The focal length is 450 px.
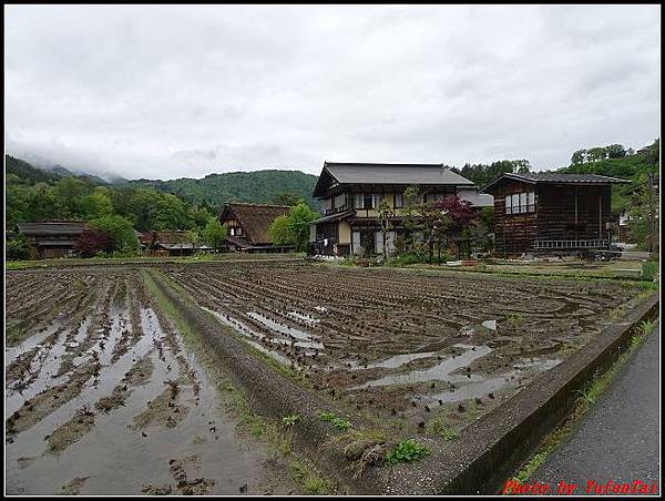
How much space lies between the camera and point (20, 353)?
21.7ft

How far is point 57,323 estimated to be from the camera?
921 cm

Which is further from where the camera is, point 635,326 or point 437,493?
point 635,326

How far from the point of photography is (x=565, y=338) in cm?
657

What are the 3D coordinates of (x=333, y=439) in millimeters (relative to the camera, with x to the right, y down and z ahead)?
(4, 1348, 3217)

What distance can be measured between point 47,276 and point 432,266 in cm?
1845

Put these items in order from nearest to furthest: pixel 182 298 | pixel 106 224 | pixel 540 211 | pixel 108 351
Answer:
1. pixel 108 351
2. pixel 182 298
3. pixel 540 211
4. pixel 106 224

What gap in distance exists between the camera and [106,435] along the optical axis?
369 cm

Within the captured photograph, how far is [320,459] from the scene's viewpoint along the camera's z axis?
312 cm

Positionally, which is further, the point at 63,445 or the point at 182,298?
the point at 182,298

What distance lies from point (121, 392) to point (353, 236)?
89.0 feet

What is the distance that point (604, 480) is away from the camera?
2859 millimetres

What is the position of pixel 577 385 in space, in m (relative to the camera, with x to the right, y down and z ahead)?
(2.38, 1.31, 4.38)

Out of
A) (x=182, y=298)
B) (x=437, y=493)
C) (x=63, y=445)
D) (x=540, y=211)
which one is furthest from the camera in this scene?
(x=540, y=211)

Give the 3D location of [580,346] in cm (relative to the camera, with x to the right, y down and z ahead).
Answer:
(328, 127, 598)

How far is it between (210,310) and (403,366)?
599cm

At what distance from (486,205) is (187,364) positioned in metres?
31.8

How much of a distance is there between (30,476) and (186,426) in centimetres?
114

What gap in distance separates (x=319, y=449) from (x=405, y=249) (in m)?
23.9

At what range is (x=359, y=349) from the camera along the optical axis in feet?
20.8

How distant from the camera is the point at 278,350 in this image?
21.0 ft

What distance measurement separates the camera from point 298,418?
145 inches

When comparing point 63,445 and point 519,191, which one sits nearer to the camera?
point 63,445
